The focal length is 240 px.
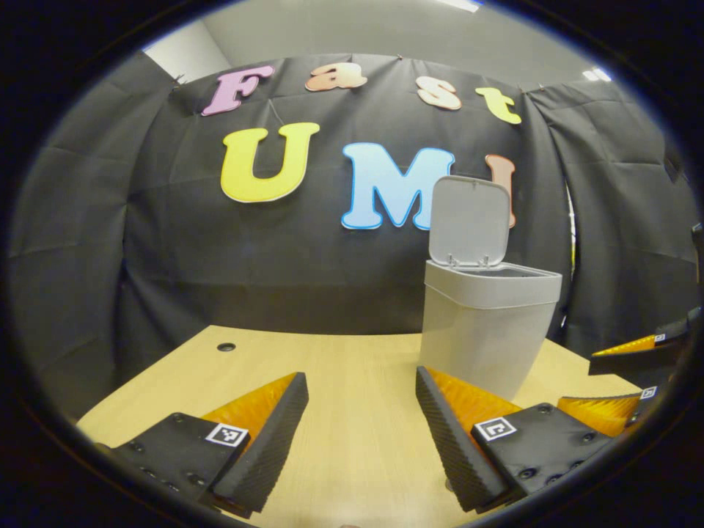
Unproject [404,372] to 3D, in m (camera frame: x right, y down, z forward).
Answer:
(0.129, 0.304, 0.511)

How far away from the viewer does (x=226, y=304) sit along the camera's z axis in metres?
0.719

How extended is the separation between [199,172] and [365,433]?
0.966 m

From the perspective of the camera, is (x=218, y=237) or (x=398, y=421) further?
(x=218, y=237)

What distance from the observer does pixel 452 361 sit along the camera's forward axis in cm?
33.6

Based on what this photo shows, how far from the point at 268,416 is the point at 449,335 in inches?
13.61

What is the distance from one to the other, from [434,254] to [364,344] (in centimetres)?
38.7

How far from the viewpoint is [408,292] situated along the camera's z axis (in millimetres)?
758

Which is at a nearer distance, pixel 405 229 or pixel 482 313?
pixel 482 313

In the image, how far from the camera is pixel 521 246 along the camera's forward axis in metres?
0.744

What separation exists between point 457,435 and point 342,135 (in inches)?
33.07

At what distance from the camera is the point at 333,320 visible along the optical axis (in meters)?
0.753

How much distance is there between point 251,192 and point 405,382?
756mm

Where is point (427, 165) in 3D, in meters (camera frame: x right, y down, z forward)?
(0.254, -0.381, 0.702)

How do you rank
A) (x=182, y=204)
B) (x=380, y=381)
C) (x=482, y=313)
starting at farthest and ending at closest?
(x=182, y=204), (x=380, y=381), (x=482, y=313)

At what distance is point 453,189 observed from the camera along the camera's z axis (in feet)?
1.469

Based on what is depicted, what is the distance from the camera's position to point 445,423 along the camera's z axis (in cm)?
7.4

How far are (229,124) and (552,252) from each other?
1451mm

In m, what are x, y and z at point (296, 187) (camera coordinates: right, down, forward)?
(-0.173, -0.274, 0.688)

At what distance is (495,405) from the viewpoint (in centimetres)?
7.7

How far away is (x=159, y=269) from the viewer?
0.676 m

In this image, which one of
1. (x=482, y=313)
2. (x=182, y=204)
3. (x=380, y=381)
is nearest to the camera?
(x=482, y=313)
